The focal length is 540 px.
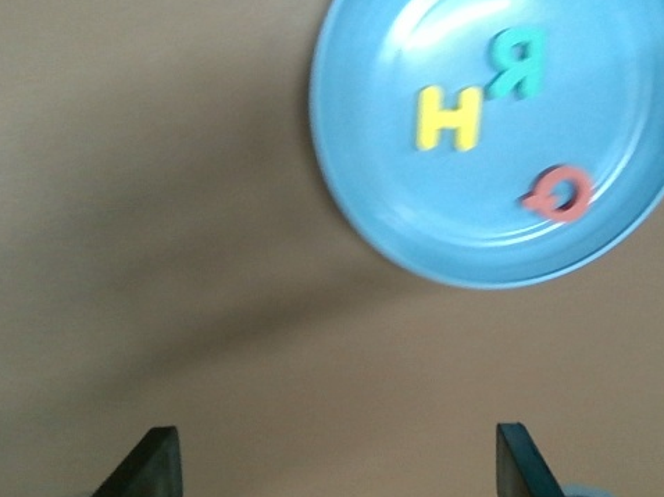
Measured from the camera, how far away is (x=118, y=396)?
1.091 feet

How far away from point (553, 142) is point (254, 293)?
0.185 metres

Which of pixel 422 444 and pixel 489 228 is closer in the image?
pixel 489 228

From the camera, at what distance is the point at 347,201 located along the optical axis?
0.268 metres

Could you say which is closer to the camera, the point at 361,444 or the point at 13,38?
the point at 13,38

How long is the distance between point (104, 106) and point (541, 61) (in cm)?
21.8

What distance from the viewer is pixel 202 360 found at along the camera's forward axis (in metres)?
0.326

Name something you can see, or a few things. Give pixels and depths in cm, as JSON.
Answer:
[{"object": "red rounded letter", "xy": [557, 193], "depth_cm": 29.0}]

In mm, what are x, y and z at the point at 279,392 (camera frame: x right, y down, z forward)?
(-31, 88, 336)

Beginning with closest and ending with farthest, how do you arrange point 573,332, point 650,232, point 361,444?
point 650,232, point 573,332, point 361,444

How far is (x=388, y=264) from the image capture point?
1.009ft

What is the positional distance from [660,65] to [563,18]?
5.7 centimetres

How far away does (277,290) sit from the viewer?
31.1 centimetres

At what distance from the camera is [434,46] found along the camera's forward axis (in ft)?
0.853

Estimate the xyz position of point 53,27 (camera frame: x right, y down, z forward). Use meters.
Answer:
(-0.130, -0.104, 0.258)

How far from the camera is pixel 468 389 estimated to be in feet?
1.120

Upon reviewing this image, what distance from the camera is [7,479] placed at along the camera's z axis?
35.1 cm

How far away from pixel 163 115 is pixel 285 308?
12.4 centimetres
